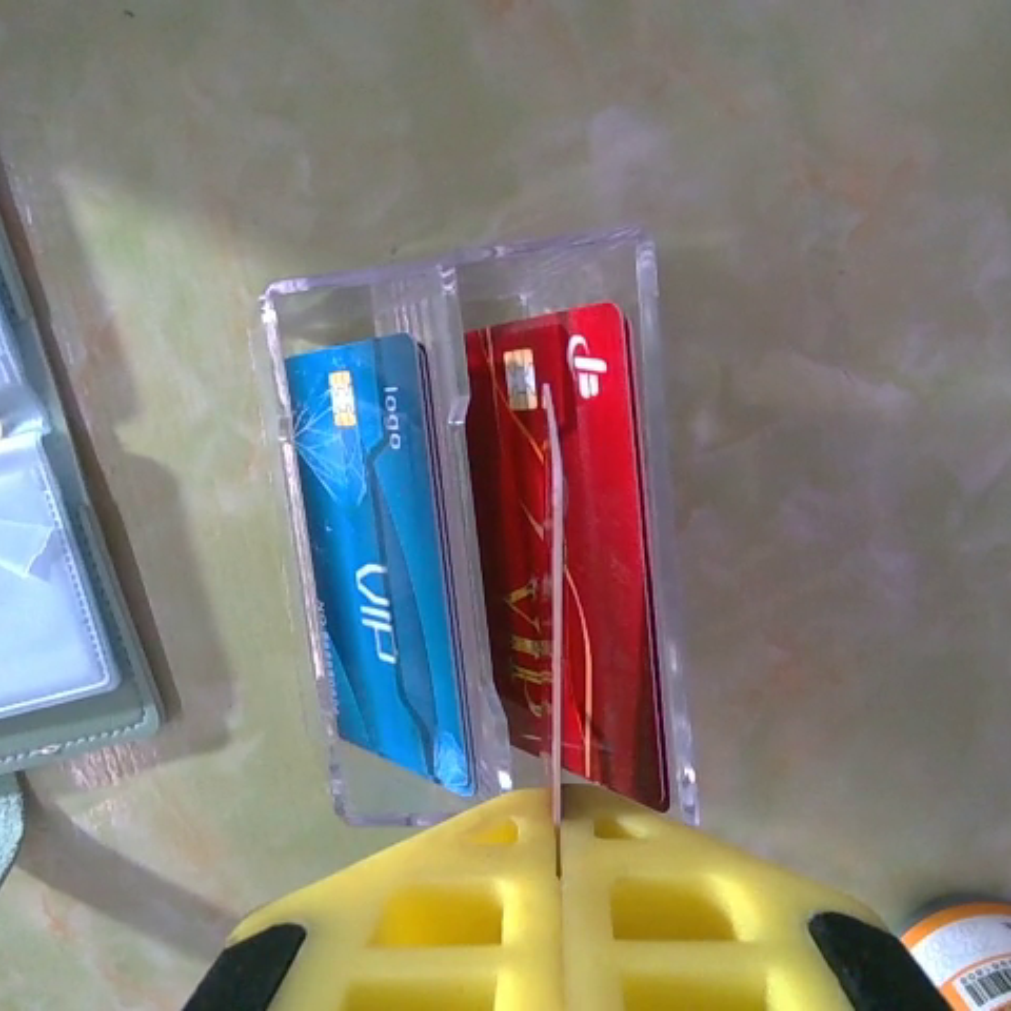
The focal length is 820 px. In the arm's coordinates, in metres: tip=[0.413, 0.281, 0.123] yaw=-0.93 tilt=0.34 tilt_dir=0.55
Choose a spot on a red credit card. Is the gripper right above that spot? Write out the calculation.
Red credit card: pixel (588, 571)
Where the gripper would land: (544, 685)
Gap right in the picture ≈ 0.008 m
Gap up in the picture ≈ 0.020 m
Picture right, in the arm's axes = (cos(yaw), sin(yaw)) = (cos(-0.93), sin(-0.93)) = (0.598, -0.802)
Picture up, in the arm's axes = (-sin(yaw), cos(yaw)) = (0.802, 0.598)
Move = gap right × picture right + gap up × picture up = 0.008 × (0.598, -0.802) + 0.020 × (0.802, 0.598) = (0.021, 0.006) m
Goal = tip + move = (0.413, 0.281) + (0.021, 0.006) = (0.434, 0.287) m
Distance to move = √(0.021² + 0.006²) = 0.022 m
Lined up (within 0.02 m)? 0.022 ≥ 0.02, so no
